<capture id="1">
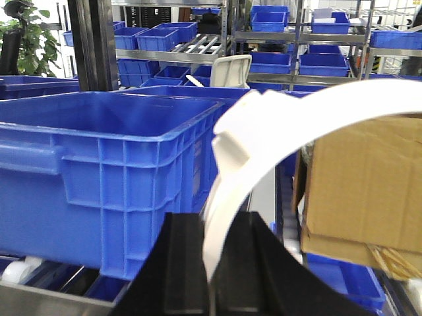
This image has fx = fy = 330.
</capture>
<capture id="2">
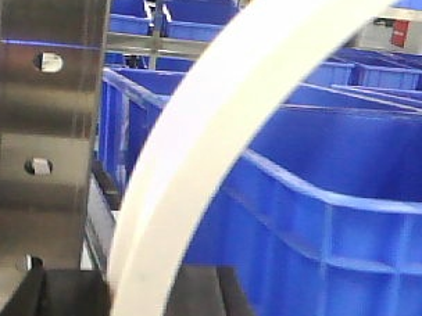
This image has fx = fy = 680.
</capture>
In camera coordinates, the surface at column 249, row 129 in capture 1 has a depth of 3.8 inches.
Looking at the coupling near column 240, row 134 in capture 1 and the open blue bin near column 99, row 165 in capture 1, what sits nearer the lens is the coupling.
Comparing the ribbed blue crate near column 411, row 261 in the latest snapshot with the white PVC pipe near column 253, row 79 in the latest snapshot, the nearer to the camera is the white PVC pipe.
